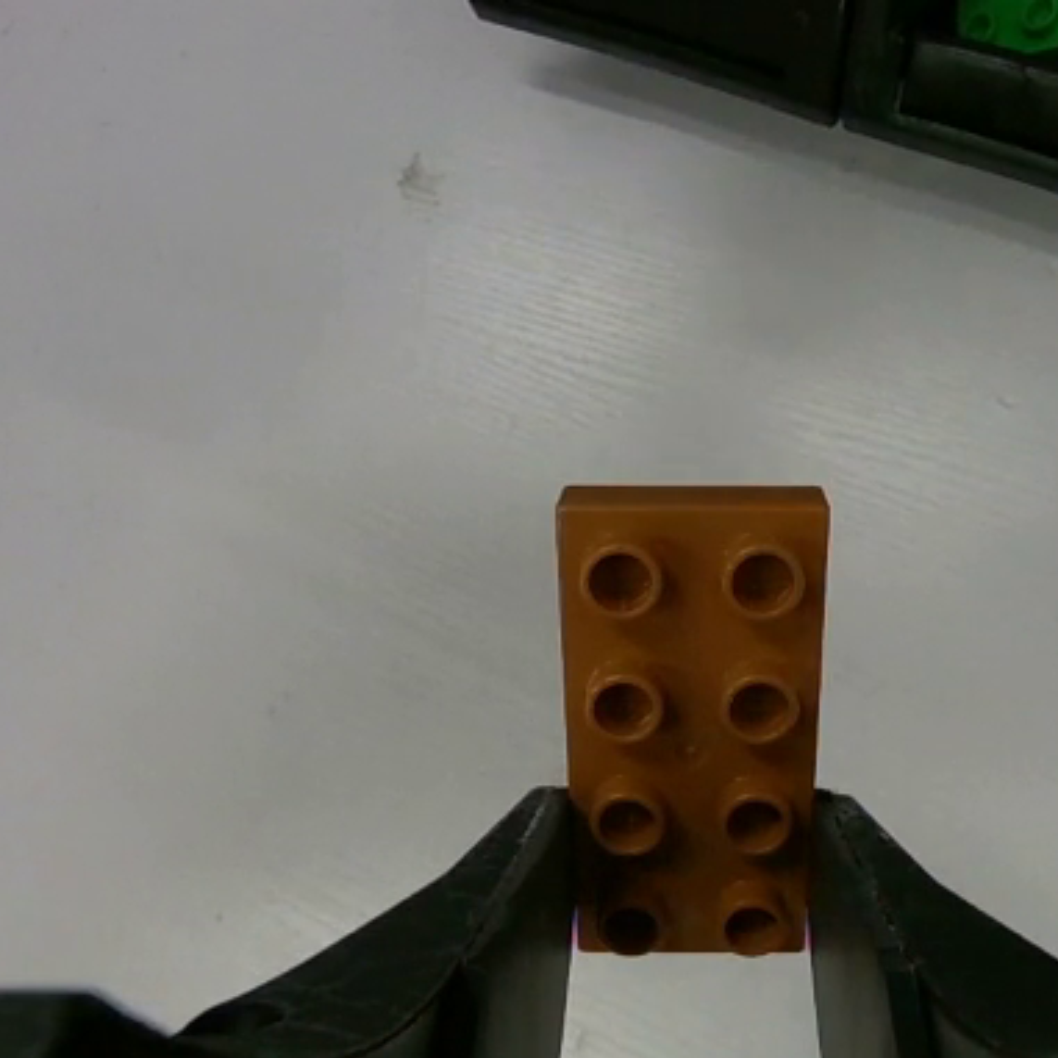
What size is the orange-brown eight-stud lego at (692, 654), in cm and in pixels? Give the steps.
Real size ≈ 6.1 cm
Opposite edges: (692, 487), (692, 951)
Size in pixels = 951 - 487 = 464 px
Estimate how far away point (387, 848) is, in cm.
33.5
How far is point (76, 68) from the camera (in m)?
0.395
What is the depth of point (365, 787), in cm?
33.9
